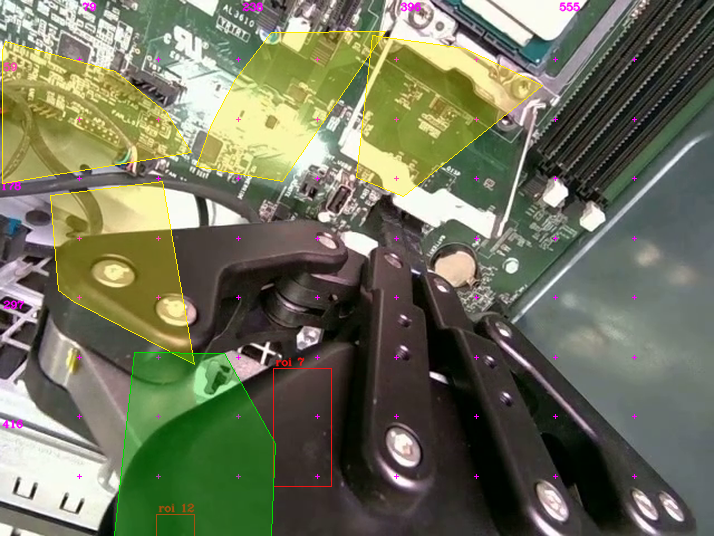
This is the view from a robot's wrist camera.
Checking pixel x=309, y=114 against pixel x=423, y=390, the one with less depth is pixel x=423, y=390.
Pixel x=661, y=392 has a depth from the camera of seventeen centimetres.
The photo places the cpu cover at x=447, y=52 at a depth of sixteen centimetres.
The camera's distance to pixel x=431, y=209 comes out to fourteen centimetres.
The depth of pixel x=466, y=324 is eleven centimetres.
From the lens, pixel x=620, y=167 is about eighteen centimetres away.
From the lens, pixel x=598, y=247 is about nineteen centimetres away.
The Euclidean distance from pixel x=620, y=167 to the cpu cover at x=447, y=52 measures nine centimetres.
